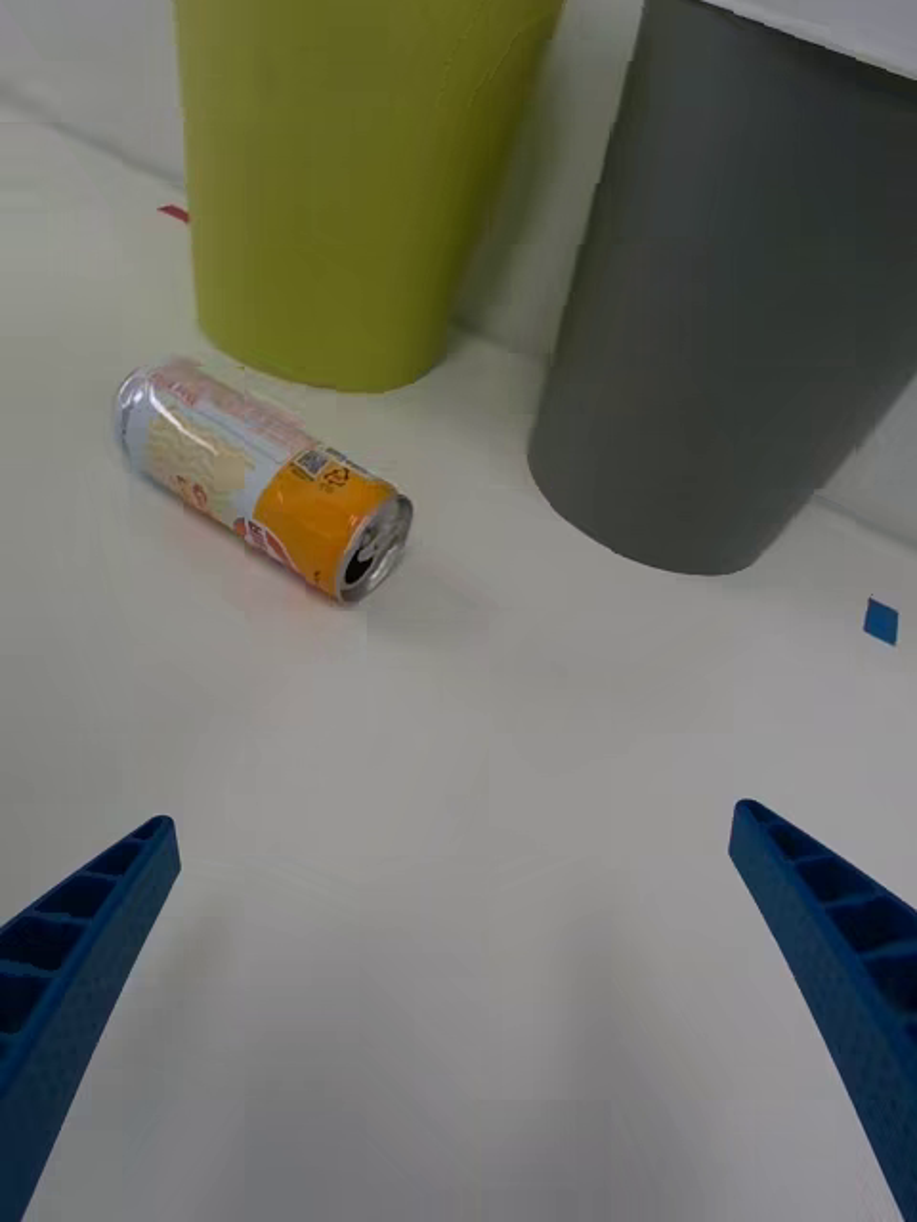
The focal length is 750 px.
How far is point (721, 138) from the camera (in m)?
0.276
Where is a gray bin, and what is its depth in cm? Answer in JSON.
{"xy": [747, 287], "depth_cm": 30.0}
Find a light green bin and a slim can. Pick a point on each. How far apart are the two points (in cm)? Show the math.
Light green bin: pixel (344, 172), depth ≈ 35.6 cm
Slim can: pixel (258, 478), depth ≈ 30.2 cm
Difference across the image ≈ 15.9 cm
Depth difference = 35.6 - 30.2 = 5.4 cm
Distance = √(difference across the image² + depth difference²) = √(15.9² + 5.4²) = 16.8 cm
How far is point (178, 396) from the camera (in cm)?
31.6
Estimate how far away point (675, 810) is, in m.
0.297
